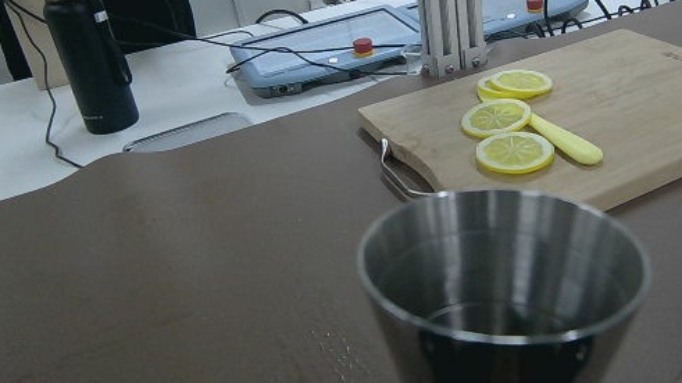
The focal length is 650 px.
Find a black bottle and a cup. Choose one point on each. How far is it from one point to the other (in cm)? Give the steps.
Black bottle: at (88, 50), depth ≈ 84.6 cm
Cup: at (502, 308), depth ≈ 19.0 cm
Offset in the image plane ≈ 49.6 cm
Depth offset = 84.6 − 19.0 = 65.6 cm
Straight-line distance = √(offset in the image plane² + depth offset²) = √(49.6² + 65.6²) = 82.2 cm
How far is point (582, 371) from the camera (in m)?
0.159
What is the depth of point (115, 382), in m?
0.353
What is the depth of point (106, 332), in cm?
38.9
